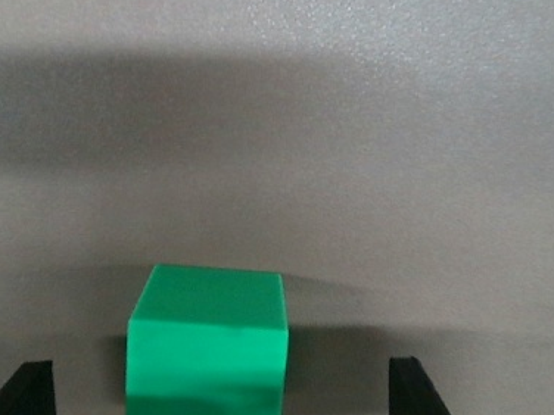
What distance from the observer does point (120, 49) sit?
0.14 meters

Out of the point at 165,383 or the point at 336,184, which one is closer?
the point at 165,383

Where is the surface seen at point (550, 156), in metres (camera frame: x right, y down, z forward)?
(0.070, -0.013, 0.148)

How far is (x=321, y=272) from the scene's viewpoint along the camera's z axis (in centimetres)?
15.4

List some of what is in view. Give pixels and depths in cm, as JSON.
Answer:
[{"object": "green cube", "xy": [204, 386], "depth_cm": 12.6}]

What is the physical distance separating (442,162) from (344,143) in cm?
2.6

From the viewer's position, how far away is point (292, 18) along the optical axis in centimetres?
13.6

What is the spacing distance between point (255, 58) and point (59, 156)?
56 millimetres

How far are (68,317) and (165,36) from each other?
0.08m

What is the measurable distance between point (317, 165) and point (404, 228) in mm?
29

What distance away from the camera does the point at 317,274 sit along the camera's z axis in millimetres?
154

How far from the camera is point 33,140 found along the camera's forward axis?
142mm

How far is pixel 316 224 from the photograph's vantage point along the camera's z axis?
151mm

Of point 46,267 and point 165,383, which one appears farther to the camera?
point 46,267

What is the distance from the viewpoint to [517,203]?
15.1 cm

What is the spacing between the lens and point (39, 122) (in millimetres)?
140

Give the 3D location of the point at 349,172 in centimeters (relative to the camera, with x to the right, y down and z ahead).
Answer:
(1.9, -0.9, 14.7)
